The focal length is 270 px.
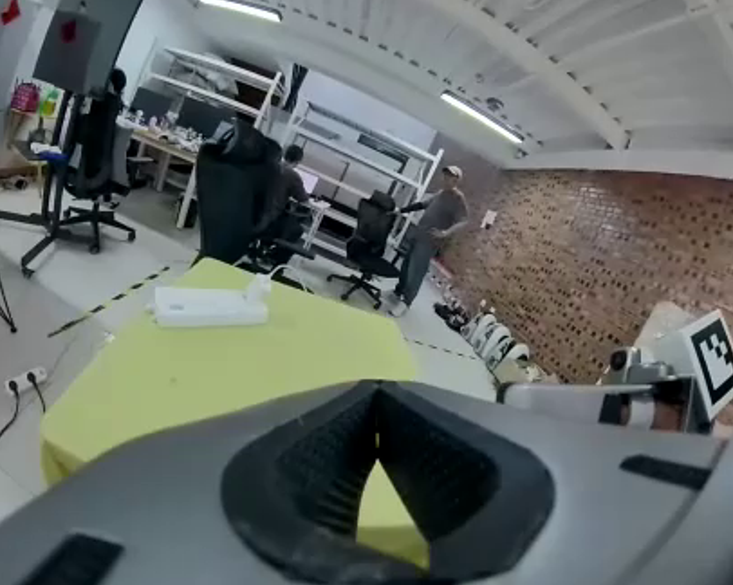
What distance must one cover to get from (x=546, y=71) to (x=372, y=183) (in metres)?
3.460

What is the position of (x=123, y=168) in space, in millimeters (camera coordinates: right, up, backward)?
(-1602, 744, -1319)

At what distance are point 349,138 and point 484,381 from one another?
469.7cm

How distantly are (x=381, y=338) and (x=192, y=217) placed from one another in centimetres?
260.9

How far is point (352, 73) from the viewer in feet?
9.852

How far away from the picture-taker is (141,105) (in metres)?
2.219

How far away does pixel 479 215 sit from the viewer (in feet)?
14.176

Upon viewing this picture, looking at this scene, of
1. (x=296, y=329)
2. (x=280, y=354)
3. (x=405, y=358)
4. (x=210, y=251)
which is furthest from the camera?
(x=210, y=251)

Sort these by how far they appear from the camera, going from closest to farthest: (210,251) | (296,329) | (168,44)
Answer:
(296,329) < (210,251) < (168,44)

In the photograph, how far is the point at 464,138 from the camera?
11.455ft

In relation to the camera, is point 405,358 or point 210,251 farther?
point 210,251

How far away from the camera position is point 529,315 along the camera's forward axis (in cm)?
275.7

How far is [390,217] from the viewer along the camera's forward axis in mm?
2824

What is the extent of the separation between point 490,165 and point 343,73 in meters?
3.065

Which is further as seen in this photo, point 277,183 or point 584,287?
point 584,287

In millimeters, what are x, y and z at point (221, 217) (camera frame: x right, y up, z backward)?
(-593, 290, -1004)

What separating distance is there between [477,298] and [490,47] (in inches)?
121.52

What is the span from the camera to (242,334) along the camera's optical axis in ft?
1.665

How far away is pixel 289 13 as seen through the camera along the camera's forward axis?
7.723 ft

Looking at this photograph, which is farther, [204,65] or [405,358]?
[204,65]

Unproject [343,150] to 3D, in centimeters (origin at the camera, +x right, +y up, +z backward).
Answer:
(-28.9, 174.8, -307.5)

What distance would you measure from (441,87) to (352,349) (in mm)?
3795

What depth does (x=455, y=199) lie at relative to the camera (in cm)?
260.4
